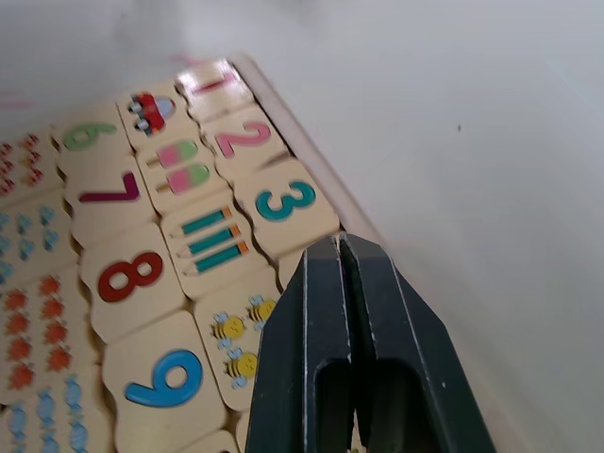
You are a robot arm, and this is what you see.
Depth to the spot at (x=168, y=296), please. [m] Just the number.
0.113
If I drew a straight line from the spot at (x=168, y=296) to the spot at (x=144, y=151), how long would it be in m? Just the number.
0.065
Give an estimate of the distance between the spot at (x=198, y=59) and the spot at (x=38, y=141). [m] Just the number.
0.082
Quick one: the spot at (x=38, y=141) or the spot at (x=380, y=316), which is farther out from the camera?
spot at (x=38, y=141)
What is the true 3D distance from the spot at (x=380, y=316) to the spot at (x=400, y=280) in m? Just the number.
0.012
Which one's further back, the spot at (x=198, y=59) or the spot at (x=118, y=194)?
spot at (x=198, y=59)
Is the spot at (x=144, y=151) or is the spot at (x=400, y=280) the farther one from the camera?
spot at (x=144, y=151)
